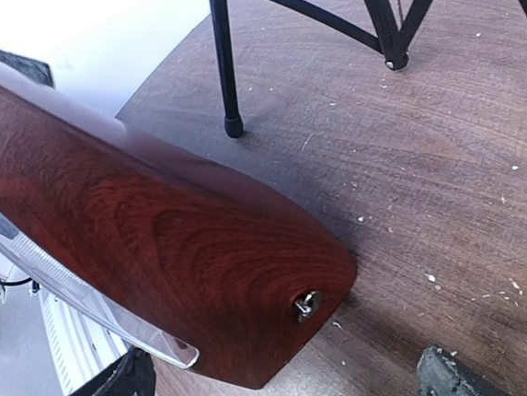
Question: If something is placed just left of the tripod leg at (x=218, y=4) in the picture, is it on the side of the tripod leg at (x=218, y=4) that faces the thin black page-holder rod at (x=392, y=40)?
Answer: no

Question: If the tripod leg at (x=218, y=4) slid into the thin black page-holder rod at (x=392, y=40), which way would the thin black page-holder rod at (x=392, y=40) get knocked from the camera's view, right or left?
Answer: right

